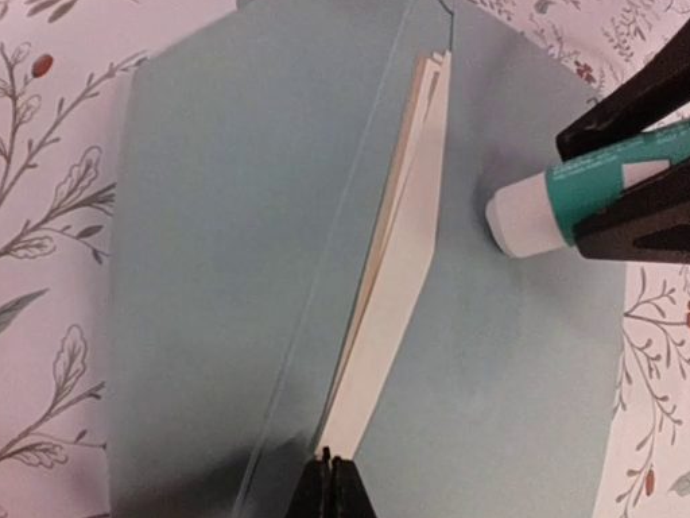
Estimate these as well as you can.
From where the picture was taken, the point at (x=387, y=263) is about 5 in away.
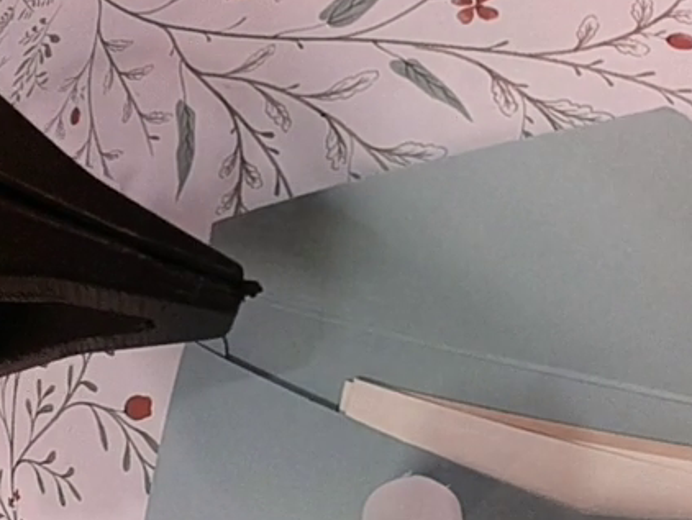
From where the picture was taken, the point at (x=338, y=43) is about 6 in away.
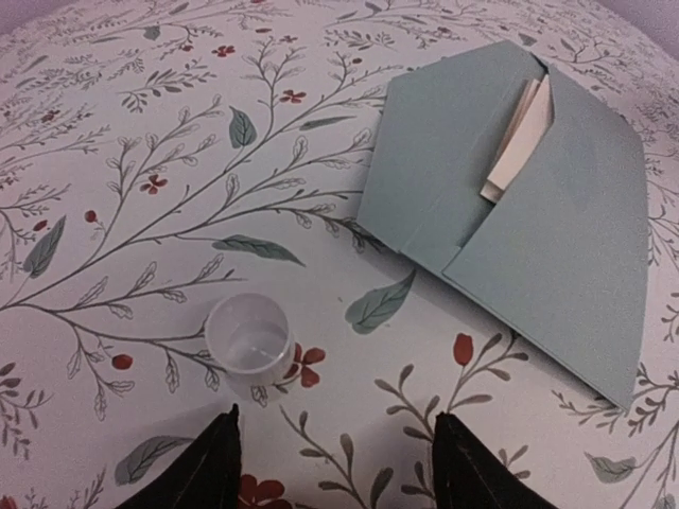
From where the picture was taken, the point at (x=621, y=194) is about 6 in away.
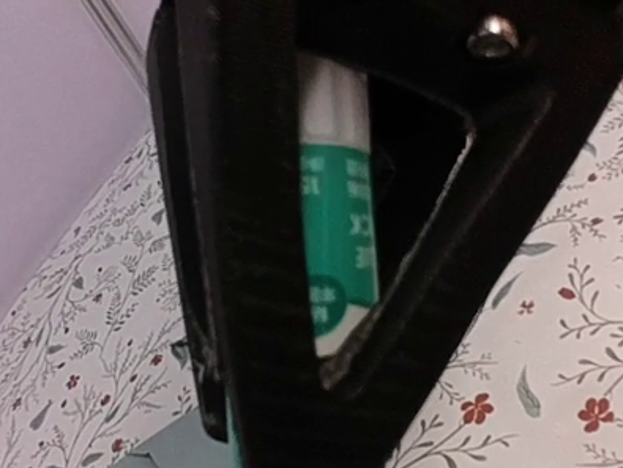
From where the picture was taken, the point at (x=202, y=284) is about 3 in away.
